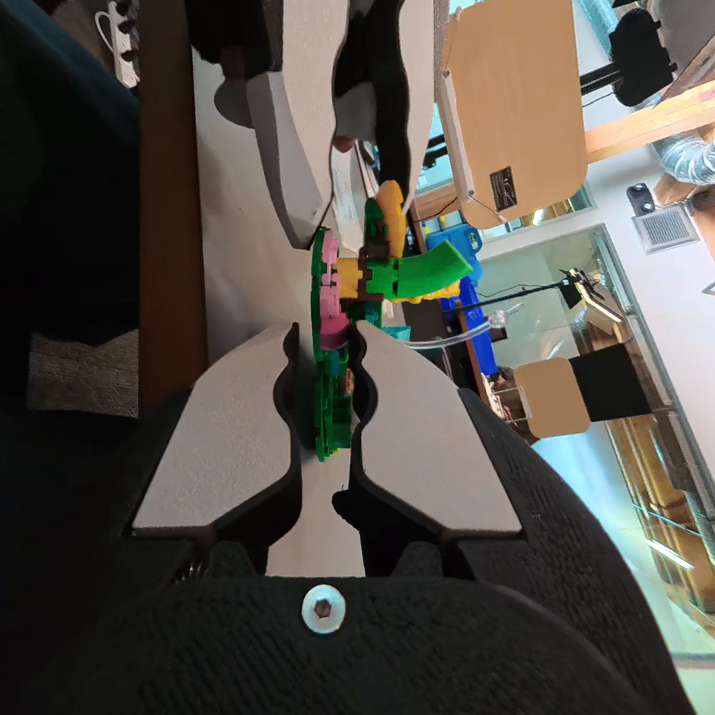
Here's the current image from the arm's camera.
point x=204, y=108 distance to camera ... 0.16 metres.
point x=685, y=384 observed depth ... 3.51 metres.
distance to point x=430, y=144 minus distance to point x=608, y=651 ... 0.85 metres.
